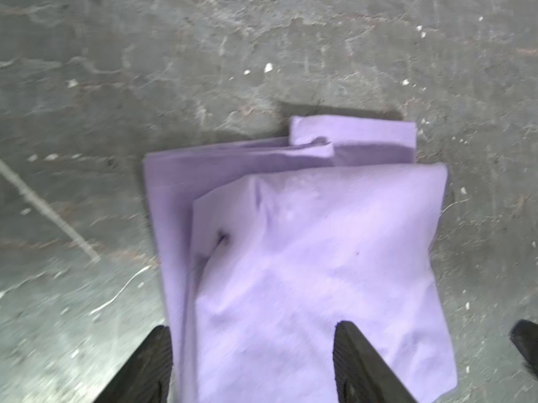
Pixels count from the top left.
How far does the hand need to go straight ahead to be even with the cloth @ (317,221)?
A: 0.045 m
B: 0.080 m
B
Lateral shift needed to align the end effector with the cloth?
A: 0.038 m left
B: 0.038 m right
B
